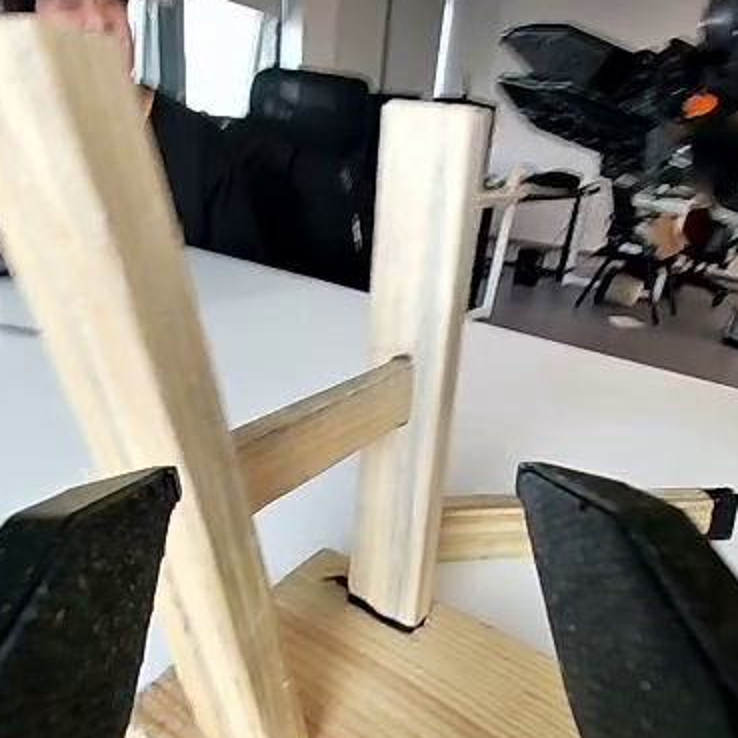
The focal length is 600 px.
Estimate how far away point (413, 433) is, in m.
0.240
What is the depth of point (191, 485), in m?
0.141
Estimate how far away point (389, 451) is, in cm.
24.6
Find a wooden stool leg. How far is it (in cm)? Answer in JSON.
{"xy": [435, 143], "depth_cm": 21.2}
